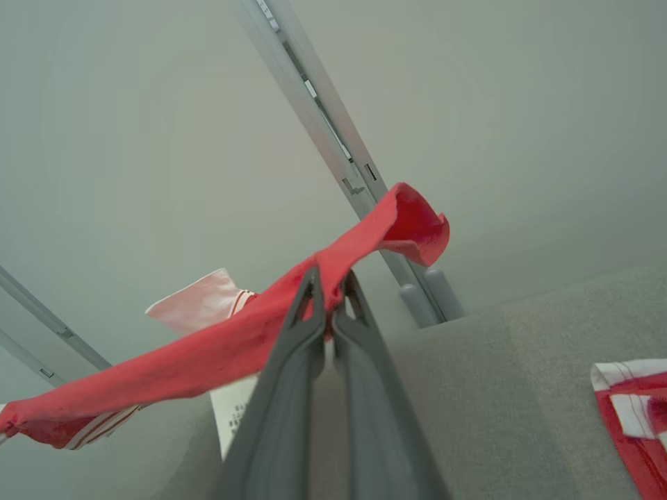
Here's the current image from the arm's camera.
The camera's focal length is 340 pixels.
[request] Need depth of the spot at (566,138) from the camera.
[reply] 0.545 meters
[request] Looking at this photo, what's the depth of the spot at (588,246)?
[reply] 0.613 meters
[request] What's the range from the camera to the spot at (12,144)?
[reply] 0.619 meters
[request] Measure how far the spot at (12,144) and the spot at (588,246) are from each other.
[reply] 1.106 meters
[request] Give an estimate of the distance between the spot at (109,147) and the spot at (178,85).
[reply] 0.197 meters
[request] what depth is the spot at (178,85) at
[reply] 0.547 meters
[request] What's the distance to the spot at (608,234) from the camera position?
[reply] 0.599 meters
